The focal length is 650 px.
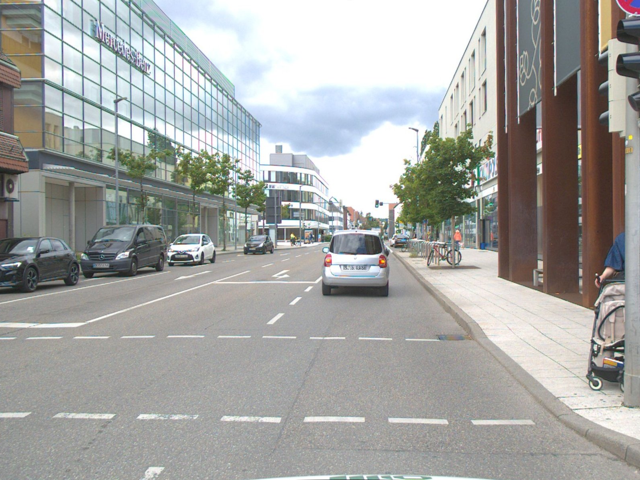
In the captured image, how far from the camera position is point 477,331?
962cm

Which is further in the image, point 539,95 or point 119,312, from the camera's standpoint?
point 539,95

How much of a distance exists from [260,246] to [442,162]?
26.8 m

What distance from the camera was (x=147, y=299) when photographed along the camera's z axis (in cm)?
1458

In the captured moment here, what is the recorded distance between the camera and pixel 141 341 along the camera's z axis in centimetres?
907

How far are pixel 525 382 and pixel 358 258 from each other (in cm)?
873

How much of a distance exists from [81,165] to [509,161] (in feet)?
87.6

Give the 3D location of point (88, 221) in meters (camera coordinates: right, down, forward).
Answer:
(-14.47, -1.10, 41.12)

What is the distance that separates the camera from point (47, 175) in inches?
1346

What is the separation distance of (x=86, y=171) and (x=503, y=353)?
1233 inches

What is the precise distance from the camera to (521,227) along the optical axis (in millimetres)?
18494

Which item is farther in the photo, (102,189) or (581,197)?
(102,189)

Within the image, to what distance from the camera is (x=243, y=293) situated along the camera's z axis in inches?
620

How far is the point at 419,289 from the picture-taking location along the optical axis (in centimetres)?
1739

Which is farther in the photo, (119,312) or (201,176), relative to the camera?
(201,176)

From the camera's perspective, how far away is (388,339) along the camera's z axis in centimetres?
923

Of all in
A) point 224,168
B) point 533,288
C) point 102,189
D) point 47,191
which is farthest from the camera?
point 224,168

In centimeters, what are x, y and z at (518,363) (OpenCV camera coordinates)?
(227, 135, 731)

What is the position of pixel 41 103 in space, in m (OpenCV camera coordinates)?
(-16.73, -7.84, 39.45)

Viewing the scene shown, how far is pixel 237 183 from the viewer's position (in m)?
64.2

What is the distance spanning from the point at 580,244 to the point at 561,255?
22.1 inches

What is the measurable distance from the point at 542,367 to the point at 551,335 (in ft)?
6.94

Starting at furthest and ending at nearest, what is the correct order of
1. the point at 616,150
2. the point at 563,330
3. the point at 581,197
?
the point at 581,197 → the point at 616,150 → the point at 563,330
